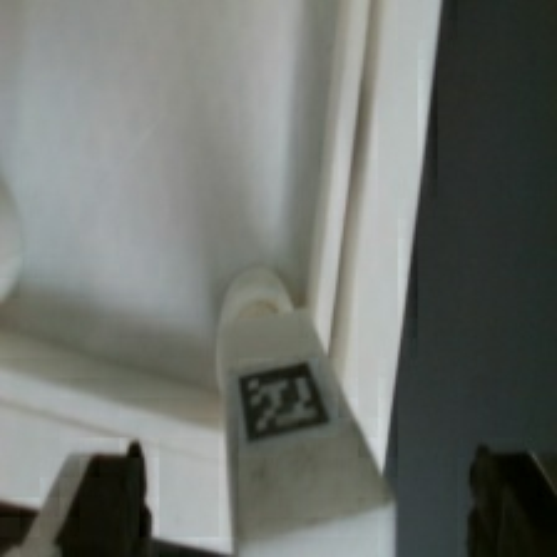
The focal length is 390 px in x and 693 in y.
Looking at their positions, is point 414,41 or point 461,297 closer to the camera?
point 414,41

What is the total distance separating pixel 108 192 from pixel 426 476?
0.160 metres

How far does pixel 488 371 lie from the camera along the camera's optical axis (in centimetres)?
18.8

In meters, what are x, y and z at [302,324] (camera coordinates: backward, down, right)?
(-0.125, 0.009, 0.006)

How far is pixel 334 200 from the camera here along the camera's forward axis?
0.476ft

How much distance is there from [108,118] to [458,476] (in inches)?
7.18

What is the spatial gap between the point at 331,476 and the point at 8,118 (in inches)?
5.98

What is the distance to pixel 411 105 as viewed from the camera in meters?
0.145

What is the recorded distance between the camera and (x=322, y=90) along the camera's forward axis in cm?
16.7

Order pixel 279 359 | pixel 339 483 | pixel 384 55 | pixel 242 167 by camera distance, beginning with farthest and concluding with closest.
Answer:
pixel 242 167 > pixel 384 55 > pixel 279 359 > pixel 339 483

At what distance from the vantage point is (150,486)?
147 millimetres

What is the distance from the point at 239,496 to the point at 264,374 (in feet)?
0.095

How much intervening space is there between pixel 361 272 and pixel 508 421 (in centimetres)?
9.9

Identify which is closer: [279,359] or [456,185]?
[279,359]

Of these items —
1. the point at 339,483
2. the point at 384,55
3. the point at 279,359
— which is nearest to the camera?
the point at 339,483

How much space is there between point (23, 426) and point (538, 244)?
221 mm

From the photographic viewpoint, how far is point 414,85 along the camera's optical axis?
14.4 cm

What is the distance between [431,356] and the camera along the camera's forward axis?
0.184 metres

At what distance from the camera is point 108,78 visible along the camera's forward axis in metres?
0.159

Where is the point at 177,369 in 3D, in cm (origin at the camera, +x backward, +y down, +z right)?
(-16.9, 2.3, -4.5)

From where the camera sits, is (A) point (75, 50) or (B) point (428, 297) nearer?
(A) point (75, 50)

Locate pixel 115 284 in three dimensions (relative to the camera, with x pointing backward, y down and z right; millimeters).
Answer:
(-165, 3, -70)

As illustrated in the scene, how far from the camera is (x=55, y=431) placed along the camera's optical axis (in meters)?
0.142
